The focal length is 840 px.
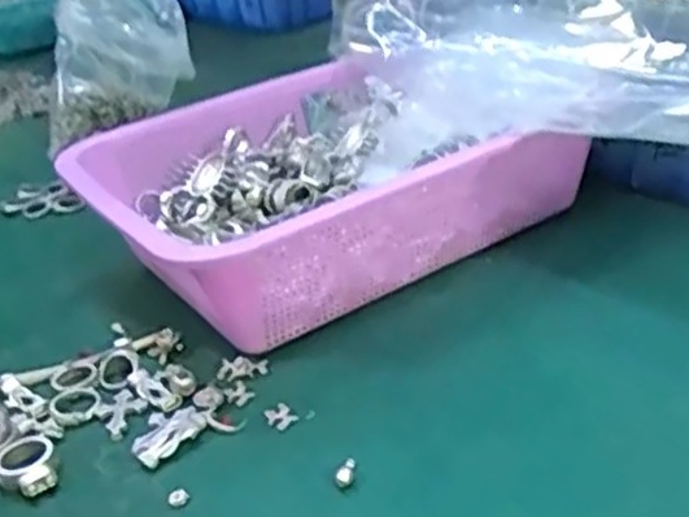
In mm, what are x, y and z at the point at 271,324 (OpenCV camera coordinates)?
(-37, 33, 431)

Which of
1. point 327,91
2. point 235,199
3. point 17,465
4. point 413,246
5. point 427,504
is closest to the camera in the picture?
point 427,504

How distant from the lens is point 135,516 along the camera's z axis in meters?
0.354

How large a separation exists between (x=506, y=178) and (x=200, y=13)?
821 millimetres

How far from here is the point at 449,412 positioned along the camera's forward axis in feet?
1.251

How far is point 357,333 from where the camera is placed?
1.490 feet

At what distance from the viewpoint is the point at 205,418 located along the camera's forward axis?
1.312ft

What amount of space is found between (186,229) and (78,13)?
36.0cm

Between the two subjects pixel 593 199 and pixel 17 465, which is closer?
pixel 17 465

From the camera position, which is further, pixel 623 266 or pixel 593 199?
pixel 593 199

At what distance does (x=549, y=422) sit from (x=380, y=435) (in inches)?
2.95

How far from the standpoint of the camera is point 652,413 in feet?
1.191

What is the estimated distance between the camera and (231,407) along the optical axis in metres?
0.408

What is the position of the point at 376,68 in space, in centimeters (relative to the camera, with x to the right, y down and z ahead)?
(2.4, -14.3, 63.1)

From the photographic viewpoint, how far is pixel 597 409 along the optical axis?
37.0 centimetres

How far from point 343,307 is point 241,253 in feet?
0.308

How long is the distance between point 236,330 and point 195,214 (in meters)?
0.130

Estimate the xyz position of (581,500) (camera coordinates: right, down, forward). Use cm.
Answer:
(9.3, 9.5, 32.7)

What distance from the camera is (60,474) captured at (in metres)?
0.380

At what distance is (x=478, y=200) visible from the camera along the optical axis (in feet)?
1.579

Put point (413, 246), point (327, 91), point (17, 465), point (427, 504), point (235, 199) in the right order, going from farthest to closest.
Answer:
point (327, 91) > point (235, 199) > point (413, 246) > point (17, 465) > point (427, 504)

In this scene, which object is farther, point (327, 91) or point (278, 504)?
point (327, 91)
